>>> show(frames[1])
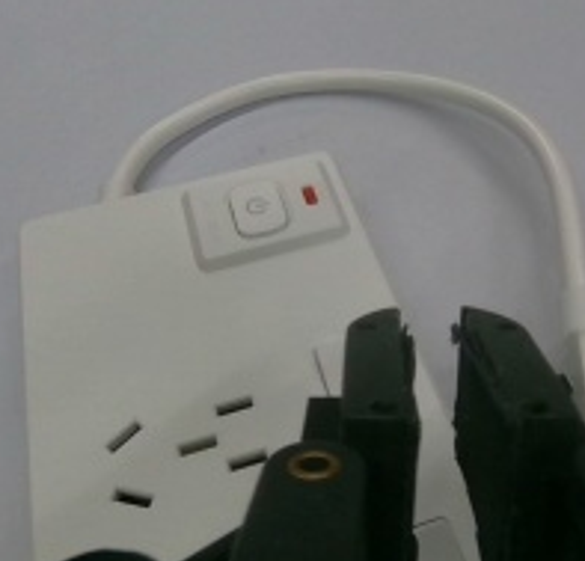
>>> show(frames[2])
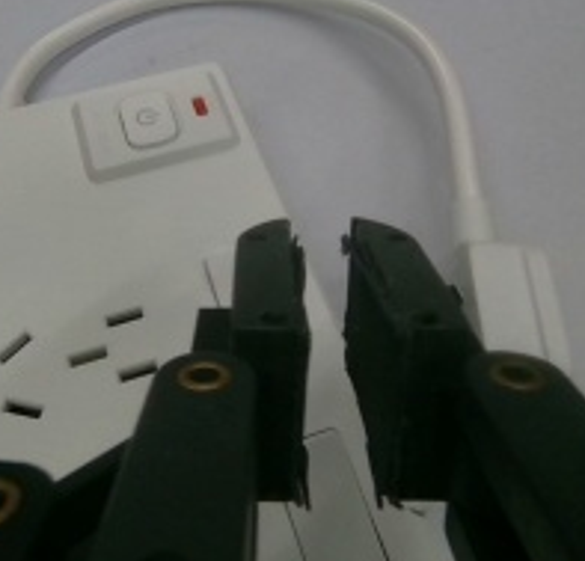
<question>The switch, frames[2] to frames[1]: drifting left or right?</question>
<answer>Right.</answer>
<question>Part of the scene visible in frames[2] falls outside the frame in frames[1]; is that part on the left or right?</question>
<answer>Right.</answer>
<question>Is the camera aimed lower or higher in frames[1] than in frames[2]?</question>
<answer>Higher.</answer>
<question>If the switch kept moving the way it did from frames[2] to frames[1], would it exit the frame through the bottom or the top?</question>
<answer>The bottom.</answer>
